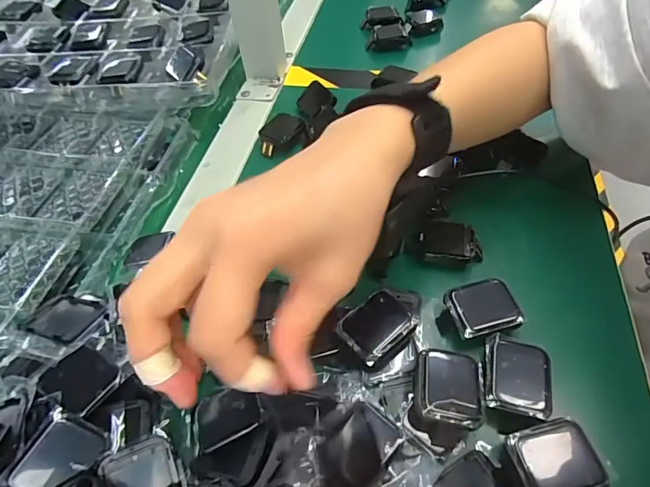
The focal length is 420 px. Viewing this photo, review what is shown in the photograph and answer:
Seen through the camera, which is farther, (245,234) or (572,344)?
(572,344)

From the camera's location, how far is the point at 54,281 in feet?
0.997

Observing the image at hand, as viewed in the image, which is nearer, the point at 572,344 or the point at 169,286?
the point at 169,286

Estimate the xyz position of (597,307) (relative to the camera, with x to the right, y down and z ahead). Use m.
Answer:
(0.199, 0.047, 0.299)

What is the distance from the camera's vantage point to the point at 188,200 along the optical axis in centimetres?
35.7

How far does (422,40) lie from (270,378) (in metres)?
0.481

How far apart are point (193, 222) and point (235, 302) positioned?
38 millimetres

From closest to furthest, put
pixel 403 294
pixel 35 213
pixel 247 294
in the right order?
pixel 247 294
pixel 403 294
pixel 35 213

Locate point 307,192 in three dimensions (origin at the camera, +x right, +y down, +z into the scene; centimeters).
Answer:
(-0.7, -2.0, 17.0)

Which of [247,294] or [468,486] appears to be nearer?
[247,294]

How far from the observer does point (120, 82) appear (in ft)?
1.312

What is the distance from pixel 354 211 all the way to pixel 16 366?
21.8cm

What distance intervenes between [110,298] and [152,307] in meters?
0.139

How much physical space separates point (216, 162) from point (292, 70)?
0.162m

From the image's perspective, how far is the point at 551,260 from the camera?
31.5 cm

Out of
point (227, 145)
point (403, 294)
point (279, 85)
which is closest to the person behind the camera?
point (403, 294)

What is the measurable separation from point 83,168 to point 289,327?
0.286m

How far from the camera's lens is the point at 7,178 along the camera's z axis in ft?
1.218

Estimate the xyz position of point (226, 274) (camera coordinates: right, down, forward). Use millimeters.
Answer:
(-34, 11, 151)

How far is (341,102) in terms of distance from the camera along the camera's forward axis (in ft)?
1.462

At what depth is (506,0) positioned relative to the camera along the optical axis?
0.582 metres

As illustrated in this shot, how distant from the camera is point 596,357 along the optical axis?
286mm

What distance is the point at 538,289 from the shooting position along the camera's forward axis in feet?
1.017
